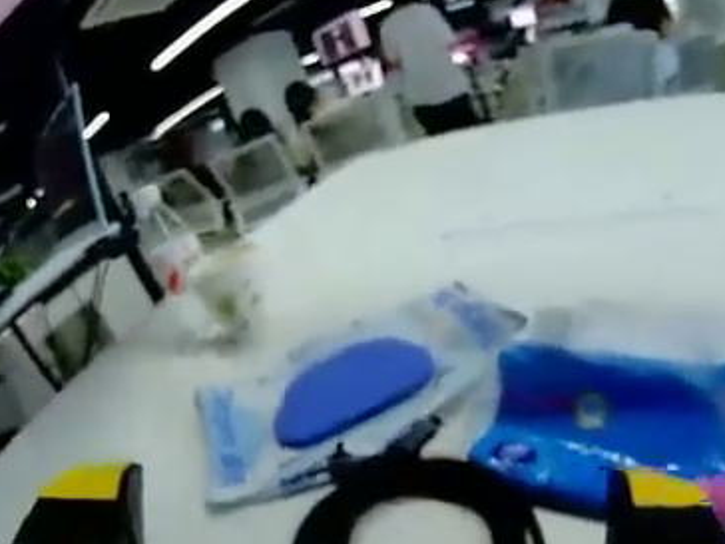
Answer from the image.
spatial distance the bottle located at (174, 264) to the bag located at (349, 389) (m)	0.247
distance from camera to the bottle located at (174, 264) (m)	0.403
closer to camera (the paper cup located at (226, 289) vs the point at (397, 198))	paper cup located at (226, 289)
the bag located at (349, 389) distance to camera (m)	0.262
nearer of the point at (162, 425) and the point at (255, 232)	point at (162, 425)
camera-to-point at (461, 443) distance (m)	0.205
the point at (696, 513) distance from lens (m)	0.065
